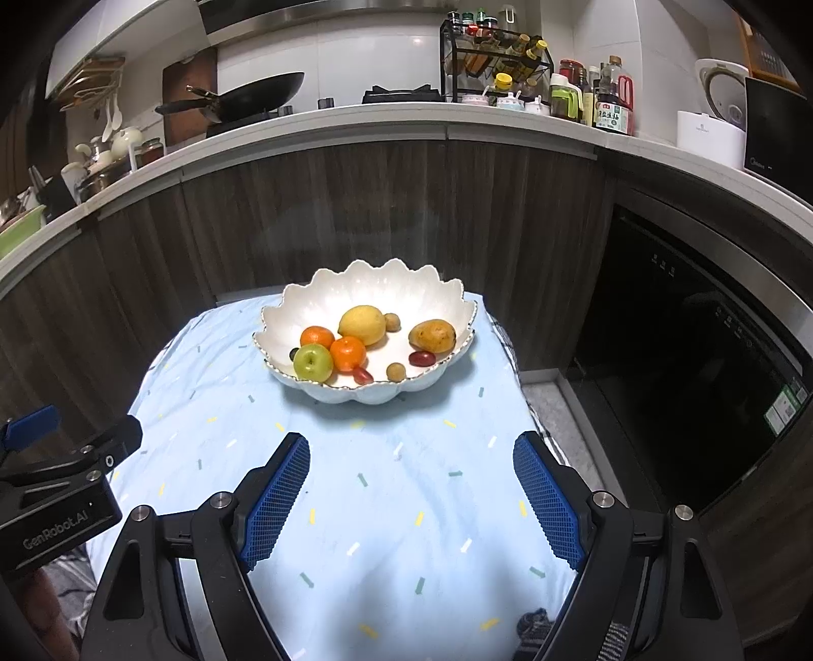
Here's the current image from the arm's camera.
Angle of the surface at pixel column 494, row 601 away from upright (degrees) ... 90°
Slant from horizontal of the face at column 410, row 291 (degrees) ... 47°
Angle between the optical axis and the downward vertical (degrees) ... 54°
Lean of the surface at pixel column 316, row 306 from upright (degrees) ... 39°
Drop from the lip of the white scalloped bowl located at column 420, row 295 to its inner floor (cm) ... 6.0 cm
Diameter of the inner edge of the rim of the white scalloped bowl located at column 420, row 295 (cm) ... 26.9 cm
